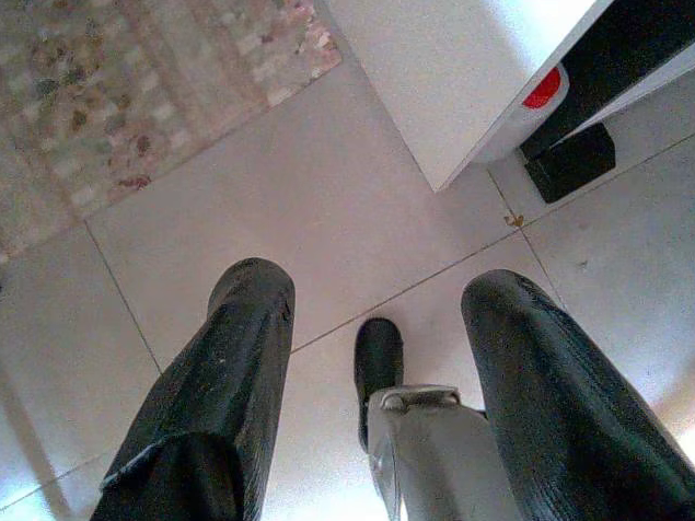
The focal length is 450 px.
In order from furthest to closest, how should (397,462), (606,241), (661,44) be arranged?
(606,241) → (661,44) → (397,462)

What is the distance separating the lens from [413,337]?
2.173 ft

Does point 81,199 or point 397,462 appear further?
point 81,199

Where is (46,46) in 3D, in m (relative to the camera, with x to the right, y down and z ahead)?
(-0.481, -0.342, 0.716)

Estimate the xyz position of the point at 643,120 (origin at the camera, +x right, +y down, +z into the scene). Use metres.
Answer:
(0.441, -0.208, 0.659)

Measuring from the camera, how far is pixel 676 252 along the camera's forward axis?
2.135ft

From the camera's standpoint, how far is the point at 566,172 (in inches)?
24.82

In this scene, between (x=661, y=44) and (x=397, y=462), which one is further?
(x=661, y=44)

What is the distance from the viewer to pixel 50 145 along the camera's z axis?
70.7 cm

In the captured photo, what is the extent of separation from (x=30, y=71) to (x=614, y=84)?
826mm

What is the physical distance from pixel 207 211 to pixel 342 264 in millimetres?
223

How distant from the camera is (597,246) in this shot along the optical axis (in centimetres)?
65.6

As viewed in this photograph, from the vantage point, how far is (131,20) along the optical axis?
71.1 cm

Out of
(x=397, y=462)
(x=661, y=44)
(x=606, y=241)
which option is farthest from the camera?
(x=606, y=241)

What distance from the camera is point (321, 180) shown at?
2.230 ft

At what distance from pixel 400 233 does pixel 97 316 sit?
481mm

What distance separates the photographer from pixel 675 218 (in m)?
0.652

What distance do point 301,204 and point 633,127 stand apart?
50.9 cm

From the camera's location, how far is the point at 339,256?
2.206ft

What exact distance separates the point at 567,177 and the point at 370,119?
298 millimetres

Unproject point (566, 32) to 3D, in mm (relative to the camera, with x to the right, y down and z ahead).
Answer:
(117, -122, 236)

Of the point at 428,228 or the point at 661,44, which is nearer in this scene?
the point at 661,44

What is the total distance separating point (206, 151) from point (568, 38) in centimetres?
56.6
